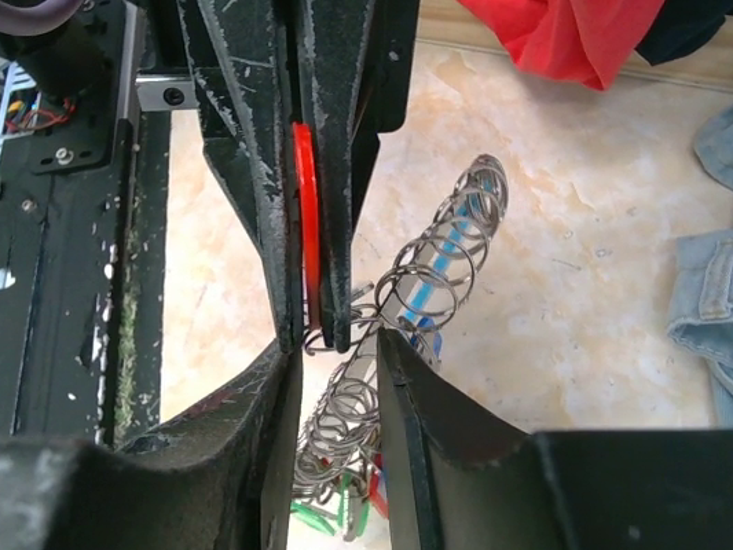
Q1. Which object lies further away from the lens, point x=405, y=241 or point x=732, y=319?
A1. Point x=405, y=241.

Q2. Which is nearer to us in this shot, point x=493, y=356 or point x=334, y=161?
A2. Point x=334, y=161.

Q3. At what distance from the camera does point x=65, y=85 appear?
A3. About 45.3 cm.

